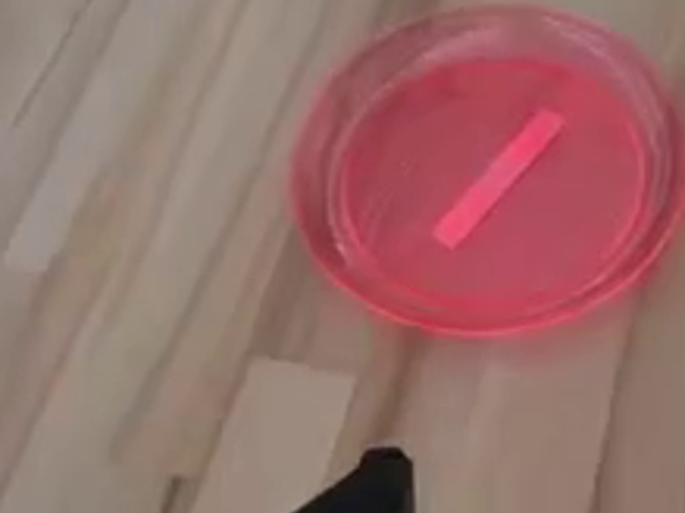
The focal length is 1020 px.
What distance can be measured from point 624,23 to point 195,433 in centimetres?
24.8

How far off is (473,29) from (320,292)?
14.1 cm

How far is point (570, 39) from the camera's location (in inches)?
17.09

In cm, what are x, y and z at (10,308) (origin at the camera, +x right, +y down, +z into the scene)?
(-12.4, 2.1, 41.5)

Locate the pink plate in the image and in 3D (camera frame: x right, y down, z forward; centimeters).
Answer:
(486, 173), at (5.8, -3.3, 40.5)

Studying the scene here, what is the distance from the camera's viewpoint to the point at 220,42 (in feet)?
1.540

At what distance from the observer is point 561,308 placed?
0.367 m

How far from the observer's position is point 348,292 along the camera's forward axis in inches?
15.35

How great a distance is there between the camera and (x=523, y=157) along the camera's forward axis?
1.332ft

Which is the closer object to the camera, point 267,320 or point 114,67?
point 267,320

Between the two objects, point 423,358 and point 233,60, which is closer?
point 423,358

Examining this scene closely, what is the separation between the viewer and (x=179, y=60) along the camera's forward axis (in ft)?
1.531

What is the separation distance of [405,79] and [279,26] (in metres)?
0.066

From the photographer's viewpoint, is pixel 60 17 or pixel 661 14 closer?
pixel 661 14

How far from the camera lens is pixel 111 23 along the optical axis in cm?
48.6

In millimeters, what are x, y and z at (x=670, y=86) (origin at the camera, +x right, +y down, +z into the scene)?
(137, -71, 412)

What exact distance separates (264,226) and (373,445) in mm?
105

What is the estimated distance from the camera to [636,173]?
392 millimetres
